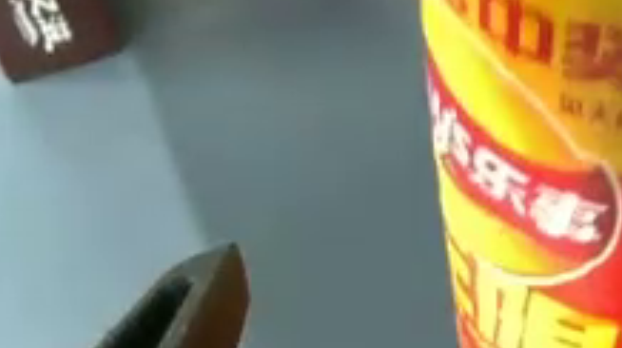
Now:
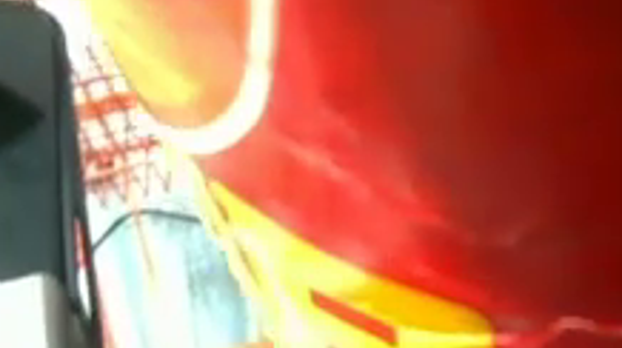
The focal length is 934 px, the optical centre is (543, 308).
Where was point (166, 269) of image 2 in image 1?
out of view
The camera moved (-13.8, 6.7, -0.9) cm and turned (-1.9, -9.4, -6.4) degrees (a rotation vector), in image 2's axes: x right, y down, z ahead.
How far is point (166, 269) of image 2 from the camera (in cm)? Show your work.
Match in image 1: out of view, so can't triangulate
Estimated depth ~ 149.5 cm
